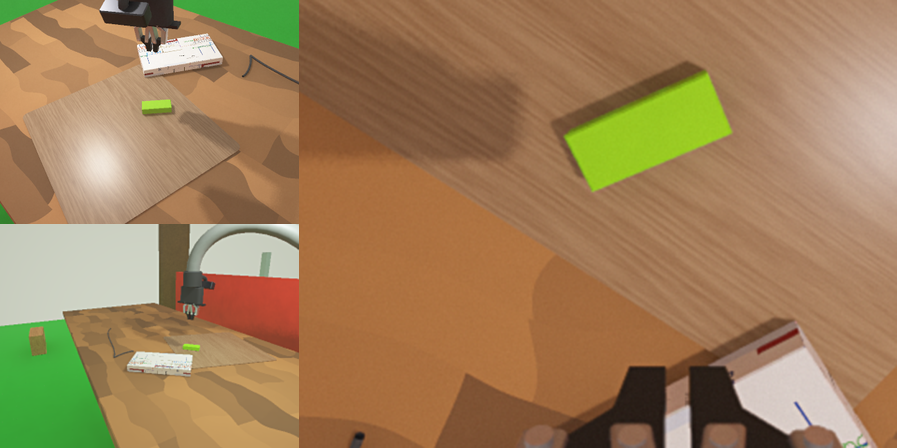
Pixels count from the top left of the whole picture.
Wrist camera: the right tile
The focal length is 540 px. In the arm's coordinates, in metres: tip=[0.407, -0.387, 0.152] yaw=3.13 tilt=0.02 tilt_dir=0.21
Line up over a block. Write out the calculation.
Block: pixel (648, 132)
Where the gripper would land: (680, 198)
Error right in the picture ≈ -0.012 m
Error up in the picture ≈ 0.031 m
Picture right, in the arm's axes = (cos(yaw), sin(yaw)) = (cos(3.13), sin(3.13)) = (-1.000, 0.012)
Picture up, in the arm's axes = (-sin(yaw), cos(yaw)) = (-0.012, -1.000)
Move = error right × picture right + error up × picture up = -0.012 × (-1.000, 0.012) + 0.031 × (-0.012, -1.000) = (0.012, -0.031) m
Target = tip + move = (0.407, -0.387) + (0.012, -0.031) = (0.419, -0.418) m
Distance to move = √(0.012² + (-0.031)²) = 0.033 m
Lined up to begin with (within 0.02 m)? 0.033 ≥ 0.02, so no
